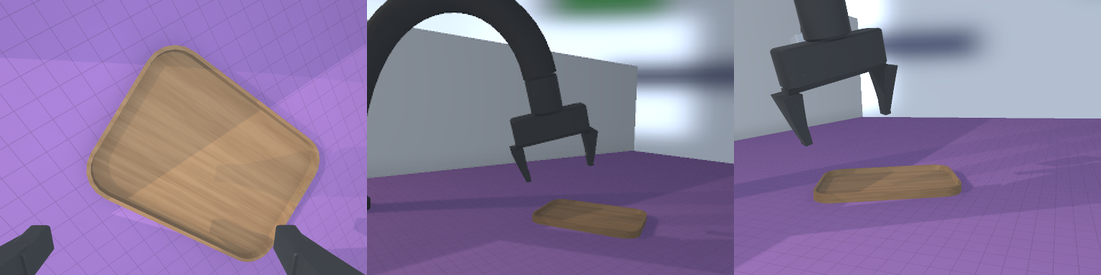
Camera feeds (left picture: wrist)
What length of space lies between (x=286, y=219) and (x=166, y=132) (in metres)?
0.147

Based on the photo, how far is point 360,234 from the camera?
0.260 m

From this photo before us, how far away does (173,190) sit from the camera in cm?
19.2

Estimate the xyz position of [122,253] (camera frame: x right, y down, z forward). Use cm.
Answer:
(-5.3, 10.1, 19.2)

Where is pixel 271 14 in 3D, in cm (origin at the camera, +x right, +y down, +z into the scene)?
(7.8, -10.9, 19.5)

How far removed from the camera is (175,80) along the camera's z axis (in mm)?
179

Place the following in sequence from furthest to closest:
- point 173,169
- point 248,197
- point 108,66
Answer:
point 248,197 > point 173,169 > point 108,66

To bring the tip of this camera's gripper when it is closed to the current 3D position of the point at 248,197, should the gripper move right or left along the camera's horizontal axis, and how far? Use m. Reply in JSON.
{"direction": "right", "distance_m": 0.072}

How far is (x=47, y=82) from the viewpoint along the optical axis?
160 mm

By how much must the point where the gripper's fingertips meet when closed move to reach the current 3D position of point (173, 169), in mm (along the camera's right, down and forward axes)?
(1, -19, 86)

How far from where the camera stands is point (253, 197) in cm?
21.3

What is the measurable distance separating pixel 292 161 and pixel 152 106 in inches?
5.77

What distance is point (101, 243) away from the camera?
186mm

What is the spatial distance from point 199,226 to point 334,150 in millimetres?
162

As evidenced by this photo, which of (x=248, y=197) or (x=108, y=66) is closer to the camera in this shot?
(x=108, y=66)

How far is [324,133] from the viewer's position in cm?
22.7

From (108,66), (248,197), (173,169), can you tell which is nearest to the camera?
(108,66)

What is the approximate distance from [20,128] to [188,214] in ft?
0.488

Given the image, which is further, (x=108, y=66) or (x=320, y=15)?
(x=320, y=15)

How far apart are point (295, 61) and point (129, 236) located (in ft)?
0.719

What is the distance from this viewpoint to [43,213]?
17.2cm

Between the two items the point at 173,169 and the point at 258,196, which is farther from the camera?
the point at 258,196

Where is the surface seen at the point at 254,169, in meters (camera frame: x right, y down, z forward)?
(0.067, 0.030, 0.209)

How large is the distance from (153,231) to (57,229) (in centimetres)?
7.8

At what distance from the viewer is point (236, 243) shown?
0.216 m

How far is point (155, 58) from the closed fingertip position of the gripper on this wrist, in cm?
12.7
